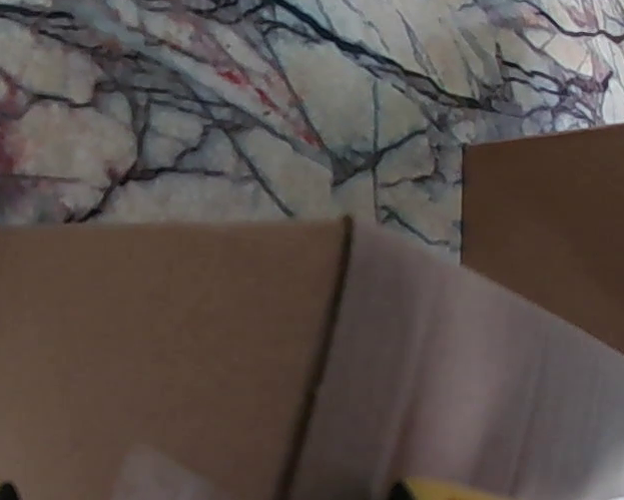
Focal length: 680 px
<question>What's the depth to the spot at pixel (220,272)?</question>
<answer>11.0 centimeters.</answer>
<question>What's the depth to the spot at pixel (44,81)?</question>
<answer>22.1 centimeters.</answer>
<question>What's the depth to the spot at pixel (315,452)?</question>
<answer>8.9 centimeters.</answer>
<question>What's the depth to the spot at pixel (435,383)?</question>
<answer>10.7 centimeters.</answer>
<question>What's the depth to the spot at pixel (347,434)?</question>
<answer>9.3 centimeters.</answer>
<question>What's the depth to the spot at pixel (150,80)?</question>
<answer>25.3 centimeters.</answer>
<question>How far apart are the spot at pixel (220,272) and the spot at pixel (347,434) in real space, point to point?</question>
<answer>3.5 centimeters.</answer>
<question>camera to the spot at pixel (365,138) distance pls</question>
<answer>34.3 centimeters.</answer>
